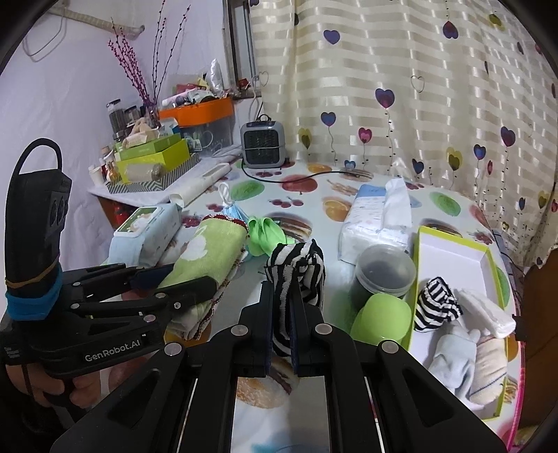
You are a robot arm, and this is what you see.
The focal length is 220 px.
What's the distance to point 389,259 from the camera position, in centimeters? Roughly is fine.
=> Approximately 21 centimeters.
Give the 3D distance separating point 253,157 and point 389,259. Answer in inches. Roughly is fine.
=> Roughly 18 inches in a straight line.
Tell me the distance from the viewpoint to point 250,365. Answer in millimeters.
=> Approximately 65 millimeters.
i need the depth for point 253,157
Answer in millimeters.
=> Approximately 567 millimeters.
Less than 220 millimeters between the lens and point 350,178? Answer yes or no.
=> No.
